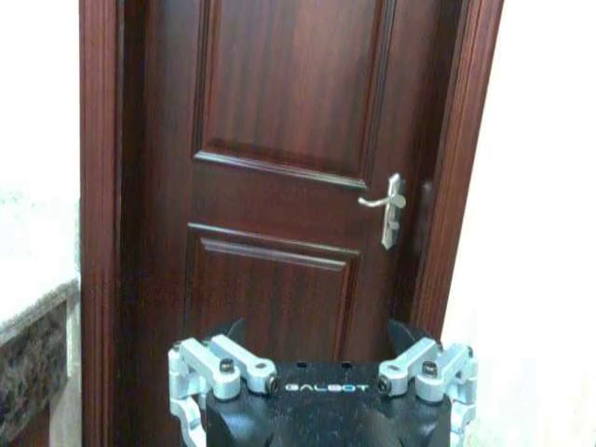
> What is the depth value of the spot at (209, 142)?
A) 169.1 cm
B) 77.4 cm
B
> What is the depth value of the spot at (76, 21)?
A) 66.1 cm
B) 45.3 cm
A
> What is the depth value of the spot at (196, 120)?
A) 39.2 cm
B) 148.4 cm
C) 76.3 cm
C
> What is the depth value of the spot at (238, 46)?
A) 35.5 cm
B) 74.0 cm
B
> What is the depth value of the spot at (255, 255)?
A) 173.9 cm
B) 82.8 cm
B
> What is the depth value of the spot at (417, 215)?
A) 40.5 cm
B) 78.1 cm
B
